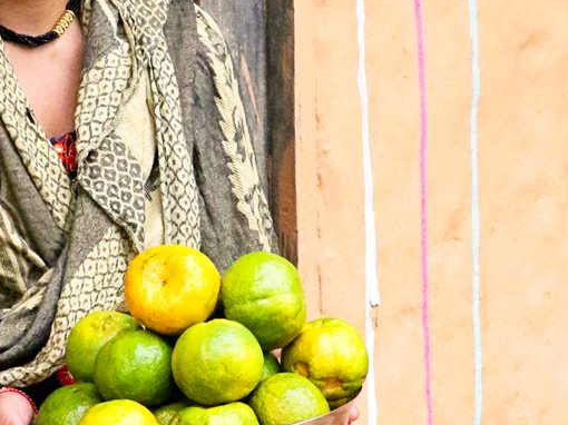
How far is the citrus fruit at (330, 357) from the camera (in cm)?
234.4
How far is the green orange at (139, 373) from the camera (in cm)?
222.9
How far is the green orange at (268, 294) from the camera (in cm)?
231.1
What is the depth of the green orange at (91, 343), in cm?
234.4
